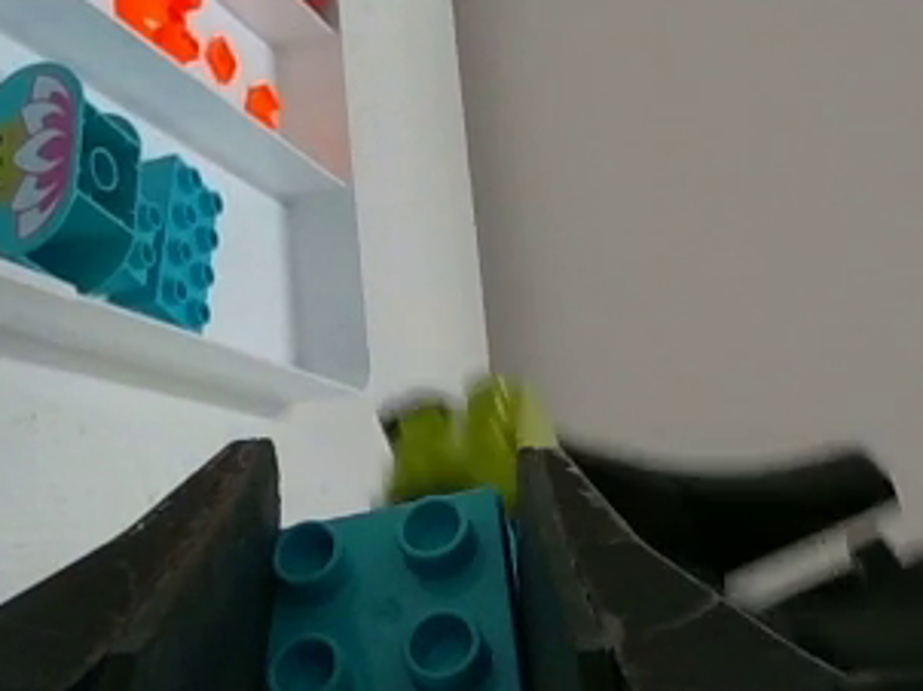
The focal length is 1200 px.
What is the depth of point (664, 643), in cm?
8.6
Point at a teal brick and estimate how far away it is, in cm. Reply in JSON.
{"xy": [395, 661], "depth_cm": 13.3}
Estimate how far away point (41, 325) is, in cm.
35.6
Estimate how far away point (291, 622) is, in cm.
13.8
